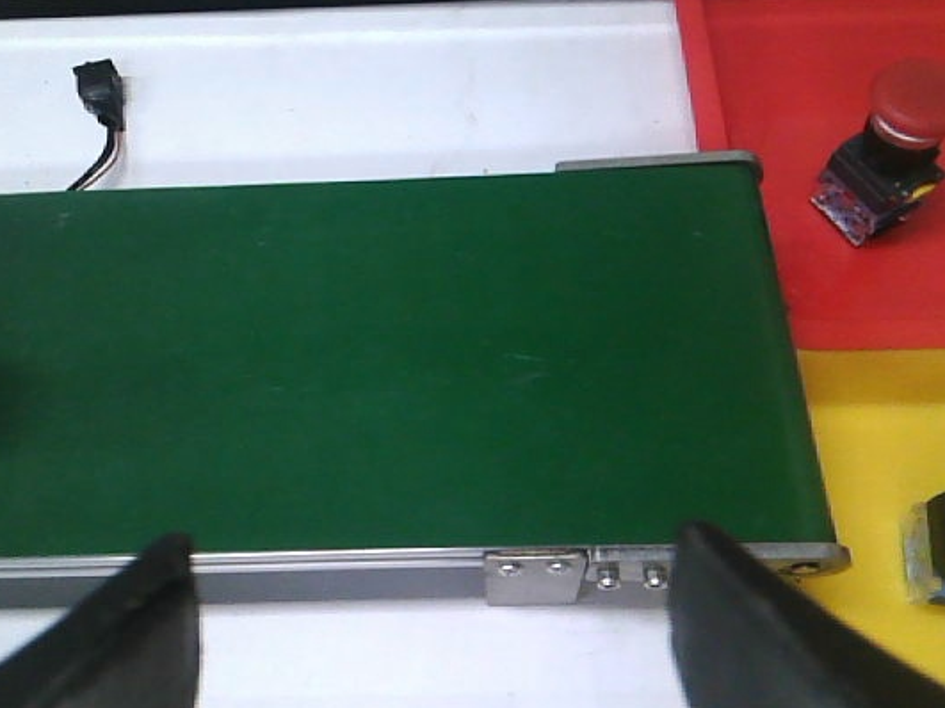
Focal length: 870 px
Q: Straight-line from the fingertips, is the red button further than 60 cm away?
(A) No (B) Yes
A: A
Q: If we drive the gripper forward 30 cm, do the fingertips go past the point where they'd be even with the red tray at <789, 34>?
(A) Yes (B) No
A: B
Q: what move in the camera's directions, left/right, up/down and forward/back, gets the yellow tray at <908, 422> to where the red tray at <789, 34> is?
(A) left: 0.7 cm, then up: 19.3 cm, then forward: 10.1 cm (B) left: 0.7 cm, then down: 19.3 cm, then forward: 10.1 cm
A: A
